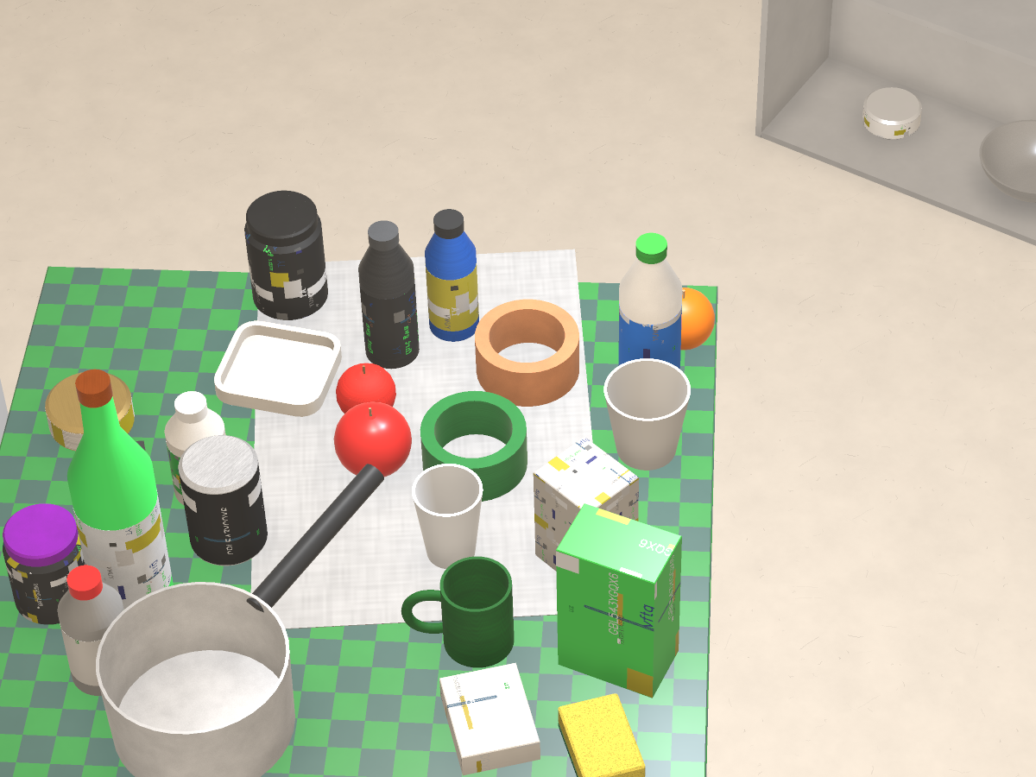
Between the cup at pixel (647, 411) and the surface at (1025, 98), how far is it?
About 1.51 meters.
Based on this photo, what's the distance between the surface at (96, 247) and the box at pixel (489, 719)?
About 1.68 meters.
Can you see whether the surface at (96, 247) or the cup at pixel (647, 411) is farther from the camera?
The surface at (96, 247).
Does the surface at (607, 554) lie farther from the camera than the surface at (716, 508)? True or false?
False.
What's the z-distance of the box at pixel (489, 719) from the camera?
About 2.46 meters.
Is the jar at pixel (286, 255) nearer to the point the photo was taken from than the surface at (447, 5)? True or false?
True.
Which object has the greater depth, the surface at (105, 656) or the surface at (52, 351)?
The surface at (52, 351).
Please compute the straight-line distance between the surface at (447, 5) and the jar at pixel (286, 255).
About 1.61 meters.
